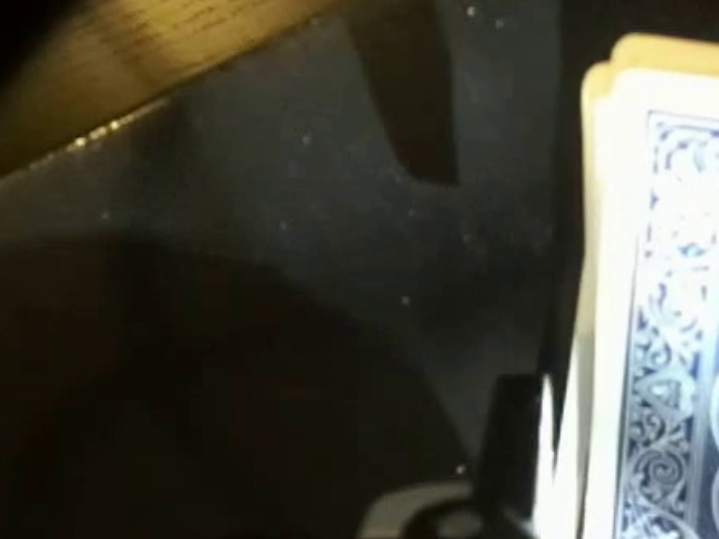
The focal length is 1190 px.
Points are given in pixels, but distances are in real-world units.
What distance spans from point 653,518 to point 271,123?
0.258 feet

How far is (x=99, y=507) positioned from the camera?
0.658 ft

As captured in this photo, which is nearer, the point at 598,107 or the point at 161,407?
the point at 598,107

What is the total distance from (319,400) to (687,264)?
6.5 cm

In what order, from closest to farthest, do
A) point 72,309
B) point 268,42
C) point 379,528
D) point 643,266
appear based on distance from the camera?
point 379,528 → point 643,266 → point 268,42 → point 72,309

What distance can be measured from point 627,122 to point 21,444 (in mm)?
109

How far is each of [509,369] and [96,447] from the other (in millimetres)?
67

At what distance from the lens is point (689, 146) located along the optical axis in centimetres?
14.7

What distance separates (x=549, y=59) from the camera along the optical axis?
0.527 ft

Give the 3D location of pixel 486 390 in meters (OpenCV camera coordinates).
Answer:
(0.019, 0.018, 0.179)

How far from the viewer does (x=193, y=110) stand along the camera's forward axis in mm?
175

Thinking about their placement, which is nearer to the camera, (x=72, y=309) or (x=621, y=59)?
(x=621, y=59)

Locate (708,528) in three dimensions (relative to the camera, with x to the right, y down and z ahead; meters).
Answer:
(0.050, 0.038, 0.166)

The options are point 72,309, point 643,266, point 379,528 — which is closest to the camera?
point 379,528

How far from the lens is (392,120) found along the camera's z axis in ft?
0.554

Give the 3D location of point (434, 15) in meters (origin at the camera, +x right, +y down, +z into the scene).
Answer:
(0.010, -0.034, 0.162)

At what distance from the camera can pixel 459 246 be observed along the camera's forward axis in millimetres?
173

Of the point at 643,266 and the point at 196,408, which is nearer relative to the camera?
the point at 643,266

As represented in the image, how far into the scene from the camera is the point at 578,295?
0.556 ft

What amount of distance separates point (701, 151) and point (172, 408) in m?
0.092

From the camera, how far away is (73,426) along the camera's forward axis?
0.645 feet

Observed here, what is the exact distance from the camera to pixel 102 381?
0.193 m

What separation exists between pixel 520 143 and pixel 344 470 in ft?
0.196
